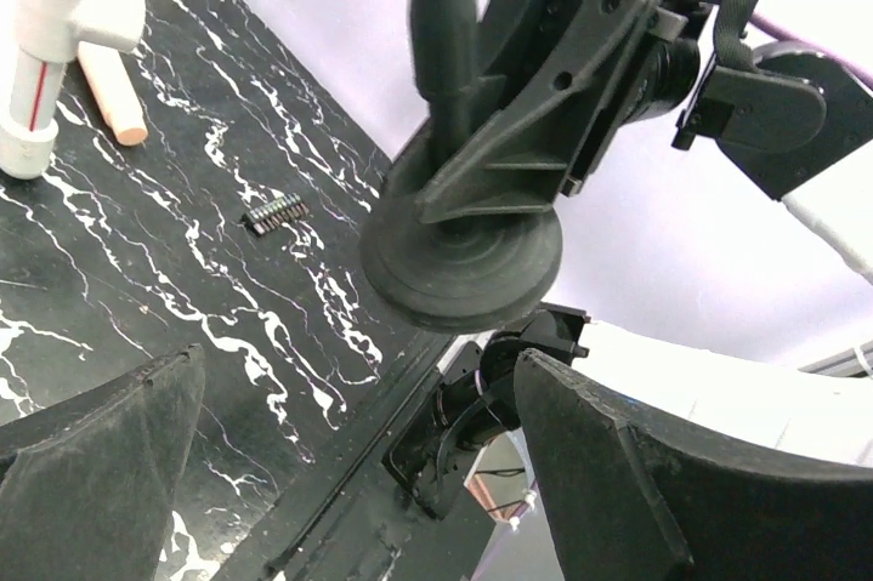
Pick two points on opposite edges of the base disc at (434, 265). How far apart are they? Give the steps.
Actual size ~ 10.1 cm
Edges: (361, 258), (555, 278)
Apparent size = sqrt((555 - 361)**2 + (278 - 258)**2) = 195 px
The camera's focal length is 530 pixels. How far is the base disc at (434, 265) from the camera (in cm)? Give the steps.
Depth = focal length * actual size / apparent size = 530 * 10.1 / 195 = 27.5 cm
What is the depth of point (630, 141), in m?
0.573
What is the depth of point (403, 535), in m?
0.402
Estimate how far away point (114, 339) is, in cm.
35.1
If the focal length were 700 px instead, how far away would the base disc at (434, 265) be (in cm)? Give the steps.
Depth = focal length * actual size / apparent size = 700 * 10.1 / 195 = 36.3 cm
